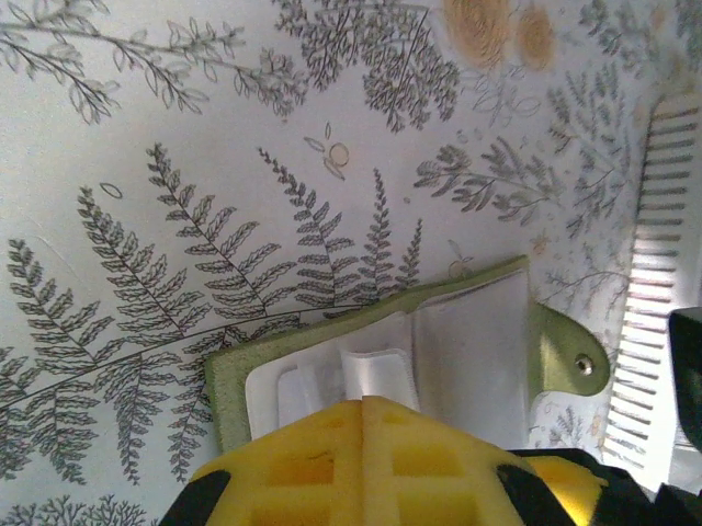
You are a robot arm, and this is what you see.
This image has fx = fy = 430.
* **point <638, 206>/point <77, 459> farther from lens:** Point <638, 206>.
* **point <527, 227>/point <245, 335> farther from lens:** Point <527, 227>.
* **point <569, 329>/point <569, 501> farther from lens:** Point <569, 329>.
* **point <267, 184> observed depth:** 0.127 m.
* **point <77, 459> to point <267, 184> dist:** 0.087 m.
